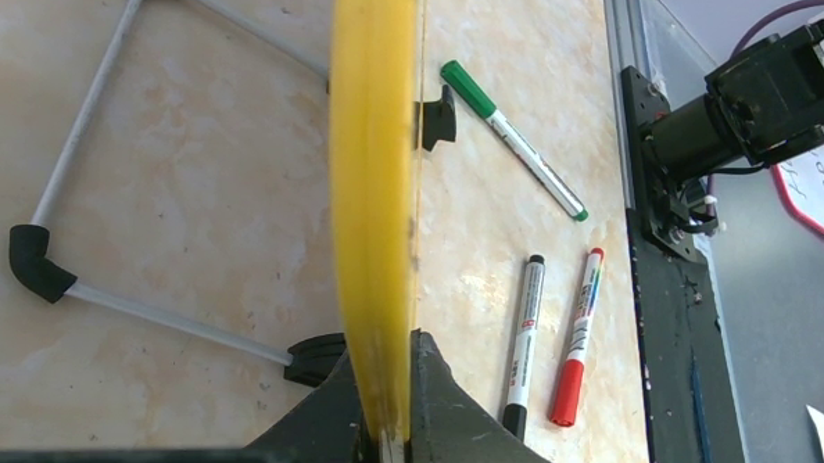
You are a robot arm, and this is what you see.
Tell me how much farther the gripper must advance to line up with the marker seen at (454, 75).
Answer: approximately 0.249 m
How should I move, left or right, to get my gripper in line with the marker seen at (454, 75)?
Answer: right
How far does the yellow strip seen at (372, 51) sit to either side of the jaws?
Answer: left 0.002 m
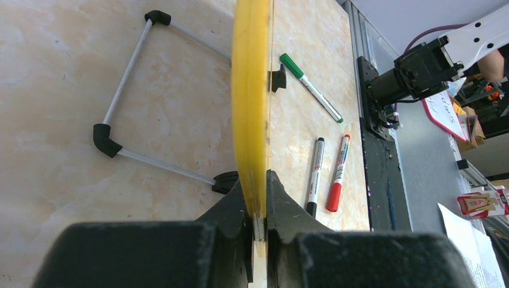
Tell me how much farther the gripper must advance to line up with the marker seen at (285, 59).
Answer: approximately 0.248 m
How should I move, left or right, to get my gripper in line with the marker seen at (285, 59)?
Answer: right
How far does the yellow strip seen at (249, 53) sit to either side of the jaws?
Answer: left 0.002 m
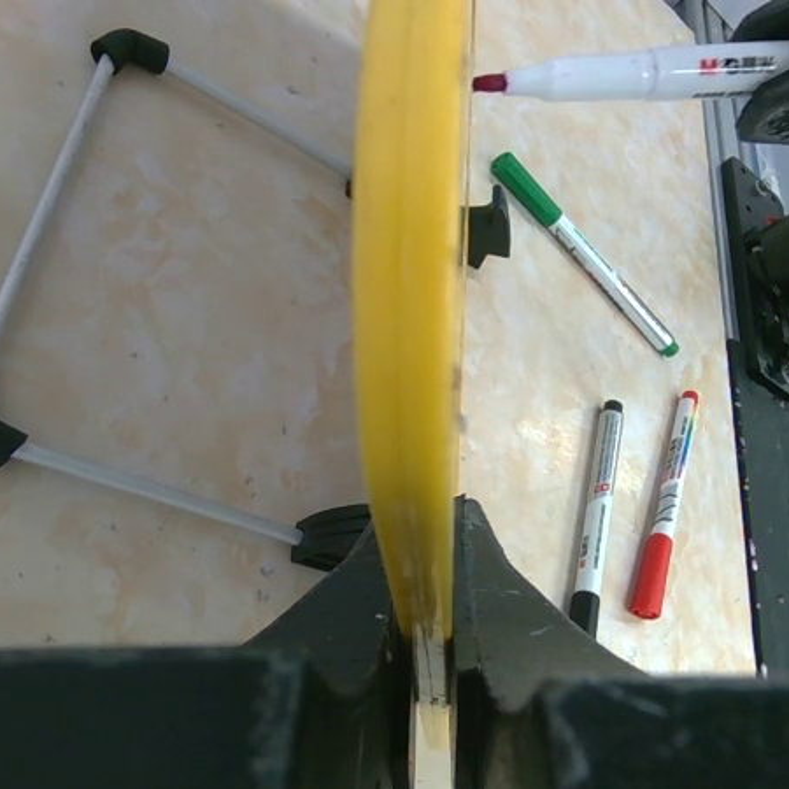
Tell me how much farther the gripper must advance to line up with the white marker seen at (693, 71).
Answer: approximately 0.065 m
How should I move, left or right, to get my gripper in line with the white marker seen at (693, 71)?
Answer: right
